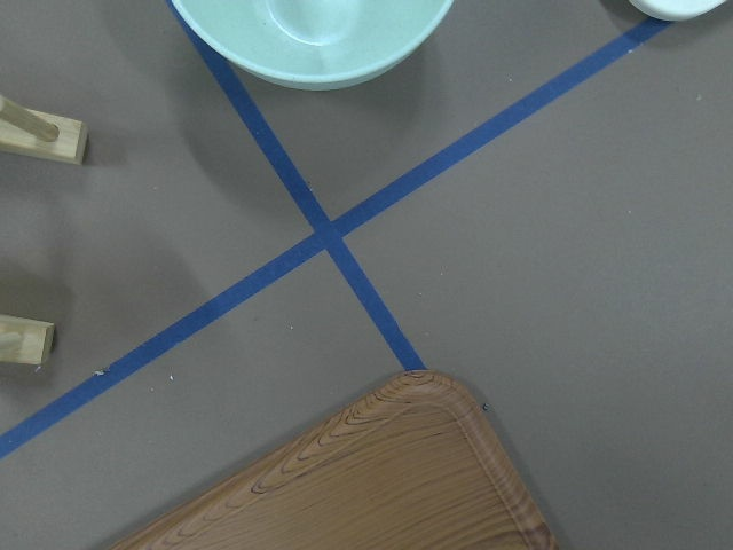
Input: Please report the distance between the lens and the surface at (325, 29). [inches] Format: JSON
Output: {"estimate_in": 10.7}
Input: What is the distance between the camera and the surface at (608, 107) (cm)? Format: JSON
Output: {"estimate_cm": 28.7}
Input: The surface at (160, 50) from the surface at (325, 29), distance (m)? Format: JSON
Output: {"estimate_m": 0.086}
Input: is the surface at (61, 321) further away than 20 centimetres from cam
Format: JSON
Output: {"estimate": true}
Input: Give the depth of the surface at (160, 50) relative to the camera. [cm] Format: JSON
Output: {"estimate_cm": 27.4}
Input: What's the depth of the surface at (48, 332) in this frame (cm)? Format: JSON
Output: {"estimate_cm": 25.9}
